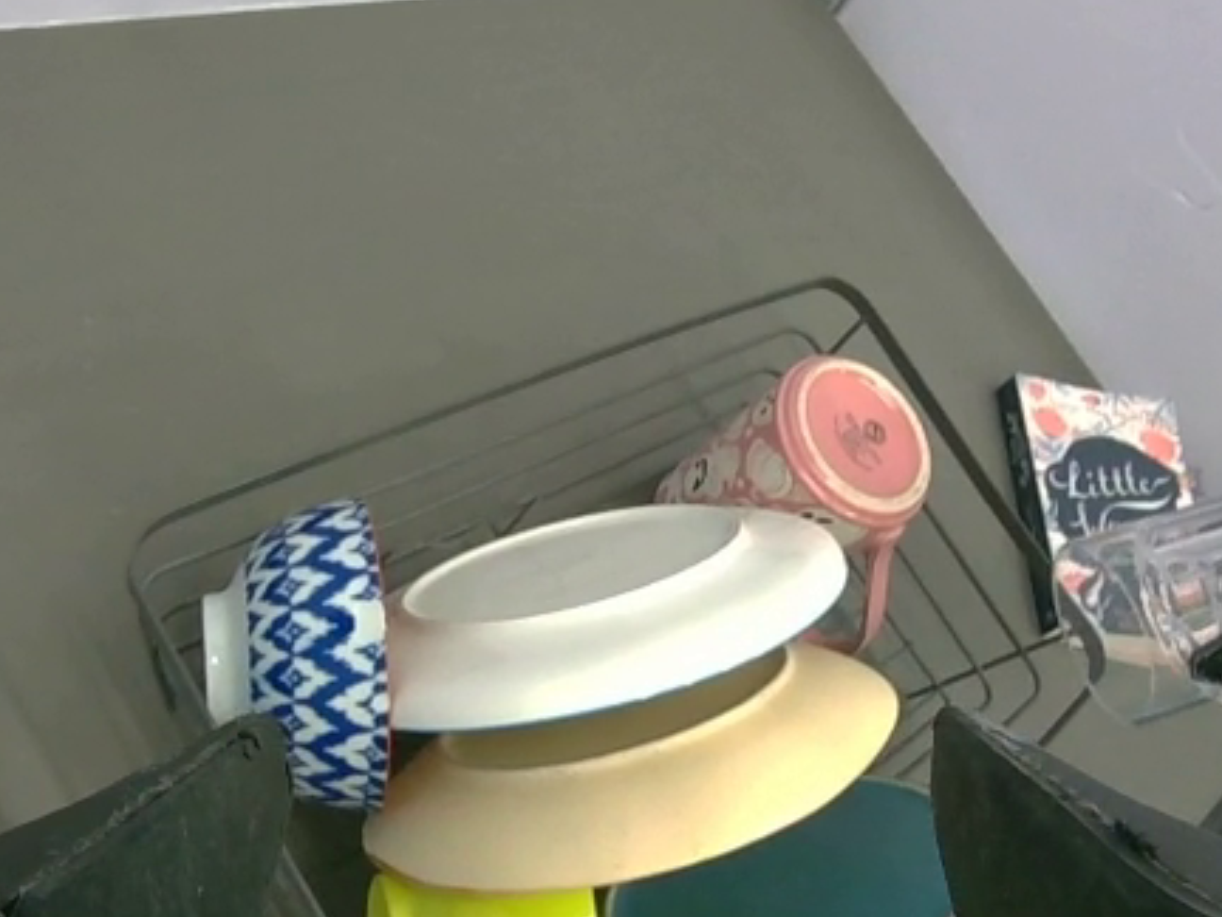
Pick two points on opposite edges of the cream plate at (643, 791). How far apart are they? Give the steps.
Actual span ≈ 18.9 cm
Edges: (370, 852), (898, 714)
Span in pixels = √((898 - 370)² + (852 - 714)²) = 546 px
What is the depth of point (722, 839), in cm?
32.8
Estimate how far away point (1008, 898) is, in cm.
11.9
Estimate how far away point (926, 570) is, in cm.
68.7
